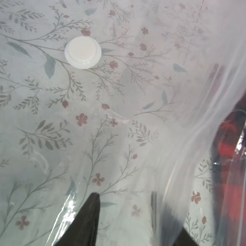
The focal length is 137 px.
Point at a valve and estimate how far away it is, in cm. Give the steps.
Location: (82, 52)
Edges: (64, 52), (101, 52)
Apparent span = 101 - 64 = 37 px
Actual span ≈ 5.7 cm
Distance = focal length × actual span / apparent span = 137 × 5.7 / 37 = 21.1 cm
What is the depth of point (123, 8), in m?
0.270
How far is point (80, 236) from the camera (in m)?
0.062
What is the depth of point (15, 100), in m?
0.177
